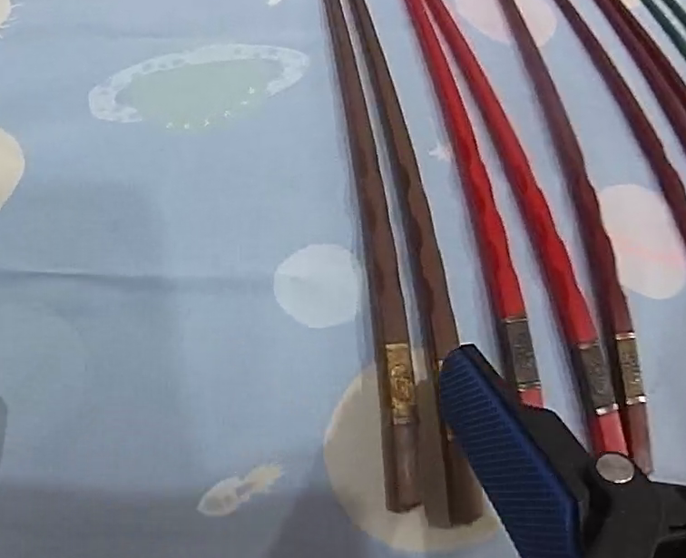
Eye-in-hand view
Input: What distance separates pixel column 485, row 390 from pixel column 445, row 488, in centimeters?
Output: 3.4 cm
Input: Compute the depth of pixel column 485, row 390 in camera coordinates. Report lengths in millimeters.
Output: The depth is 106 mm.
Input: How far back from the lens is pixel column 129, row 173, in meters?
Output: Approximately 0.152 m.
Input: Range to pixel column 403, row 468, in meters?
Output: Its depth is about 0.126 m.
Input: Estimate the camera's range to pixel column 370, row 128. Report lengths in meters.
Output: Looks like 0.168 m.
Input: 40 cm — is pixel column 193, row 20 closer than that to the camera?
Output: Yes
